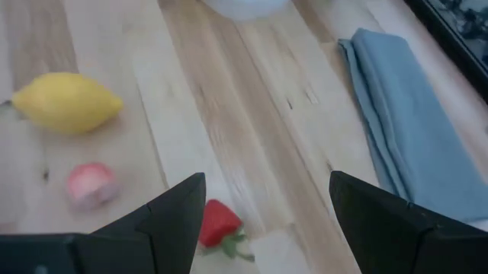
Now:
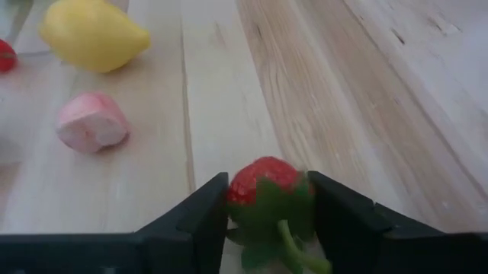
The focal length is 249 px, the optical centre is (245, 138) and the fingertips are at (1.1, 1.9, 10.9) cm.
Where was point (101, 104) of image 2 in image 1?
[106, 175]
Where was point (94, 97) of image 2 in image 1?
[100, 171]
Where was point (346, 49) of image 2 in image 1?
[261, 112]
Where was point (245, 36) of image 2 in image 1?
[192, 97]
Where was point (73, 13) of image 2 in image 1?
[57, 96]
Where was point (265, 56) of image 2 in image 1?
[209, 114]
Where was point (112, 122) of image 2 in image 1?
[114, 185]
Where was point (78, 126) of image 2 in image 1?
[93, 194]
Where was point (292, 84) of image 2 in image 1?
[230, 140]
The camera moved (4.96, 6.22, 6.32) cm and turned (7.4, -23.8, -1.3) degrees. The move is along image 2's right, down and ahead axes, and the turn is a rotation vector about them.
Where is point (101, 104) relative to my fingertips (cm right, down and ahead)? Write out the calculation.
Match in image 1: (106, 175)
Lens distortion: small
Corrected for the turn = (106, 175) rotated by (-7.4, 23.8, 1.3) degrees = (219, 200)
Parallax in x = 219 - 101 = 118 px
Pixels from centre = 219 - 245 = -26 px
Depth = (focal length * move right - pixels from centre * move ahead) / parallax = (249 * 4.96 - (-26) * 6.32) / 118 = (1235.04 - (-164.32)) / 118 = 1399.36 / 118 = 11.9 cm
Right of the camera = (x - centre x) * depth / focal length = (101 - 245) * 11.9 / 249 = -6.9 cm
Down from the camera = (y - centre y) * depth / focal length = (104 - 138) * 11.9 / 249 = -1.6 cm
From the fingertips = (right, down, depth) - fingertips = (-6.9, -1.6, 11.9) - (1.1, 1.9, 10.9) = (-8.0, -3.5, 1.0) cm
Between the fingers? no
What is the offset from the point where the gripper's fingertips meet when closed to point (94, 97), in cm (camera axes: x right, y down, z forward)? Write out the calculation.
Match in image 1: (100, 171)
Lens distortion: small
Corrected for the turn = (100, 171) rotated by (-7.4, 23.8, 1.3) degrees = (214, 196)
Parallax in x = 214 - 94 = 120 px
Pixels from centre = 214 - 245 = -31 px
Depth = (focal length * move right - pixels from centre * move ahead) / parallax = (249 * 4.96 - (-31) * 6.32) / 120 = (1235.04 - (-195.92)) / 120 = 1430.96 / 120 = 11.9 cm
Right of the camera = (x - centre x) * depth / focal length = (94 - 245) * 11.9 / 249 = -7.2 cm
Down from the camera = (y - centre y) * depth / focal length = (97 - 138) * 11.9 / 249 = -2.0 cm
From the fingertips = (right, down, depth) - fingertips = (-7.2, -2.0, 11.9) - (1.1, 1.9, 10.9) = (-8.3, -3.9, 1.0) cm
Between the fingers? no
